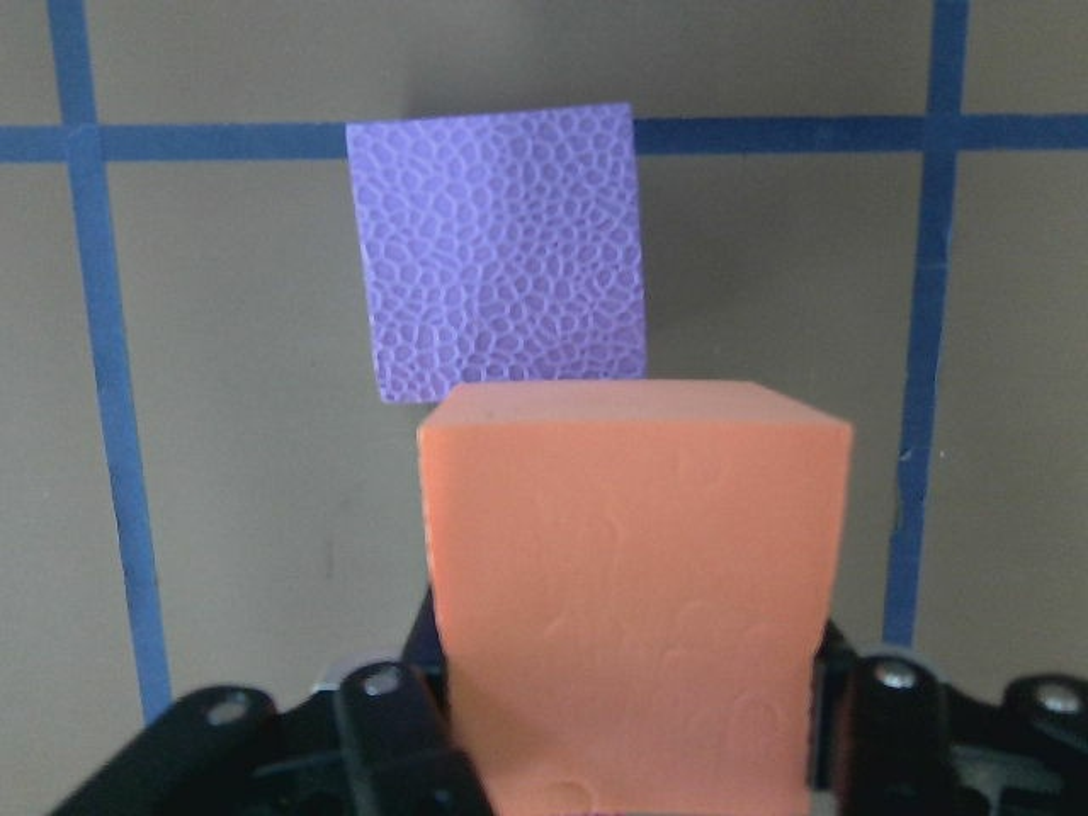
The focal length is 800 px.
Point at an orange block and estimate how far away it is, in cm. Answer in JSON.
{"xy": [633, 536], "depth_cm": 11.9}
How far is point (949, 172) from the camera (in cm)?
22.5
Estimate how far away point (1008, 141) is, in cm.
22.4
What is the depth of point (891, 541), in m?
0.250
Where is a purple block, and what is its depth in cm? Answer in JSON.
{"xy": [500, 220], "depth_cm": 16.4}
